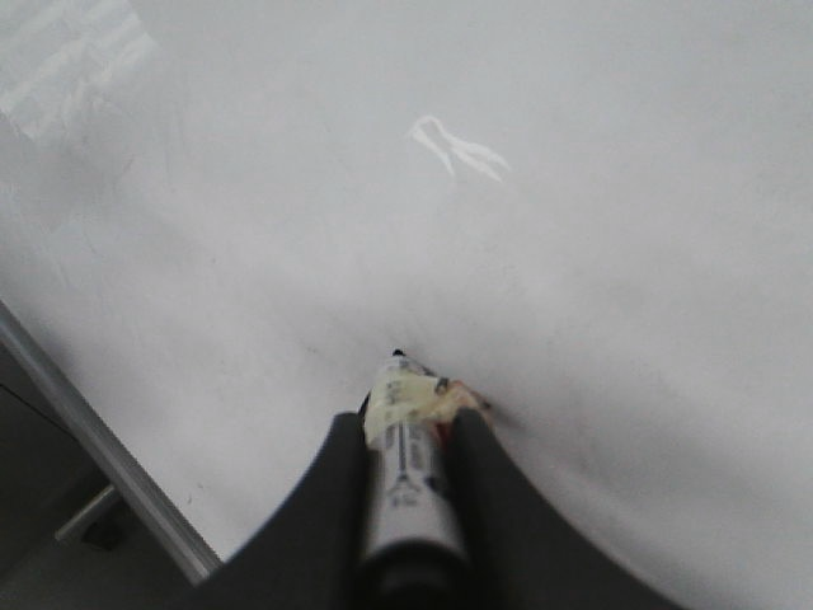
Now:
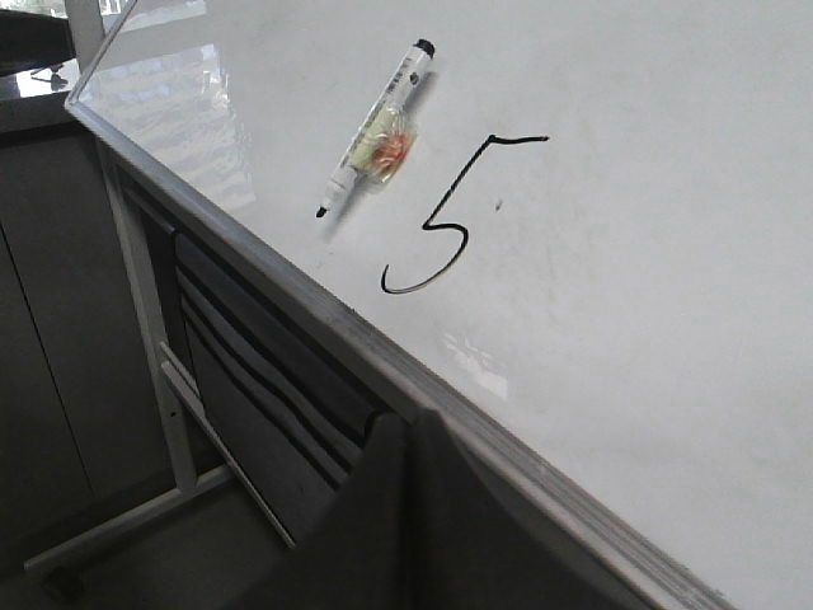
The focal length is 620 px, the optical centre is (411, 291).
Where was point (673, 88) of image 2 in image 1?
[755, 347]
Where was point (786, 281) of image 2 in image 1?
out of view
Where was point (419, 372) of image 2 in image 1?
out of view
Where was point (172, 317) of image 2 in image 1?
hidden
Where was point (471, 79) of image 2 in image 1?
[341, 207]
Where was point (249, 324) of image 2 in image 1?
hidden
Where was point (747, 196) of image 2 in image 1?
out of view
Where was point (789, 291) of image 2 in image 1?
out of view
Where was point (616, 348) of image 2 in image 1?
out of view
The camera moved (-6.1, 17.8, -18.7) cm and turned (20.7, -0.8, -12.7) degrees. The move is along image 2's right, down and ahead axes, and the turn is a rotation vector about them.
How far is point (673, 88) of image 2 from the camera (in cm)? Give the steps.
In image 1: (755, 347)
Lens distortion: small
Without the rotation = (755, 347) rotated by (-20.7, 0.8, 12.7) degrees = (762, 683)
Parallax in y = 683 − 88 = 595 px
Pixels from centre = 683 − 291 = 392 px
Depth = (focal length × move down − pixels from centre × move ahead) ÷ parallax = (620 × 17.8 − 392 × (-18.7)) ÷ 595 = (11036 − (-7330.4)) ÷ 595 = 18366.4 ÷ 595 = 30.9 cm
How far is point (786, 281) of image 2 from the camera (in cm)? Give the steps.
In image 1: out of view, so can't triangulate
Depth ≈ 25.4 cm
